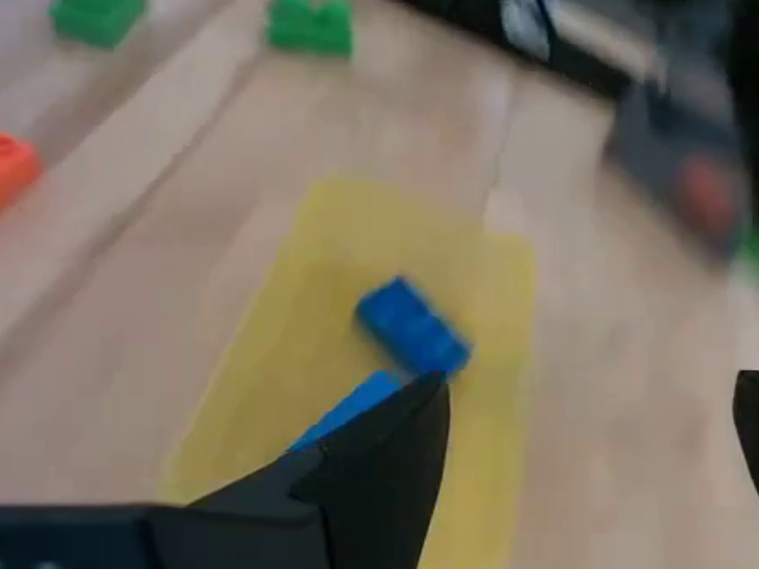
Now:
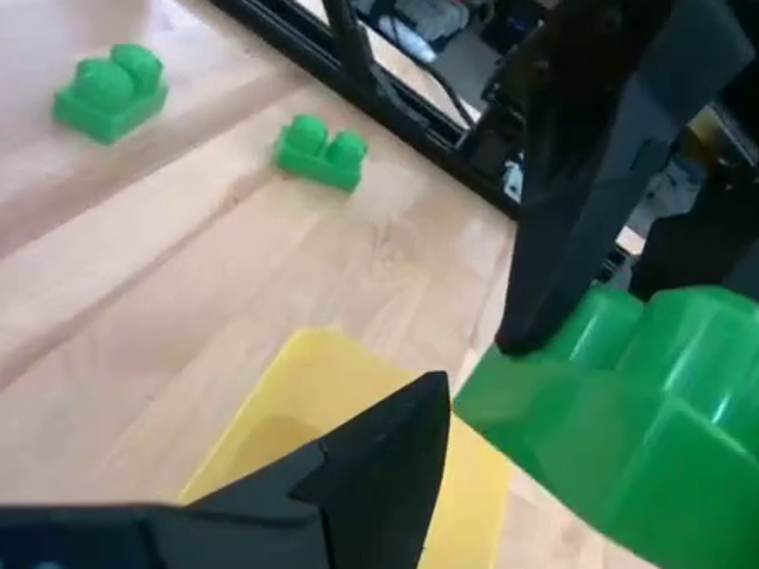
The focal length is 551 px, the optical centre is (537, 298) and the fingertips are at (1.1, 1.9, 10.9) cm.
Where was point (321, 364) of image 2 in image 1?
[355, 208]
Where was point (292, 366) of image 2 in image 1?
[324, 207]
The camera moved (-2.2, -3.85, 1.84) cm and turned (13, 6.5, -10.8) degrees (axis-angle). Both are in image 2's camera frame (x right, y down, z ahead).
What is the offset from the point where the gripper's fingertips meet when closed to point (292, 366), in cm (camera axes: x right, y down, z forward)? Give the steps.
Same point in image 1: (324, 207)
Lens distortion: small
Without the rotation = (324, 207) rotated by (-13, -6.5, 10.8) degrees = (264, 285)
Parallax in y = 285 − 366 = -81 px
Pixels from centre = 285 − 298 = -13 px
Depth = (focal length × move down − pixels from centre × move ahead) / parallax = (551 × (-3.85) − (-13) × 1.84) / (-81) = (-2121.35 − (-23.92)) / (-81) = -2097.43 / (-81) = 25.9 cm
Right of the camera = (x − centre x) × depth / focal length = (292 − 537) × 25.9 / 551 = -11.5 cm
Down from the camera = (y − centre y) × depth / focal length = (366 − 298) × 25.9 / 551 = 3.2 cm
From the fingertips = (right, down, depth) − fingertips = (-11.5, 3.2, 25.9) − (1.1, 1.9, 10.9) = (-12.6, 1.3, 15.0) cm
Between the fingers? no
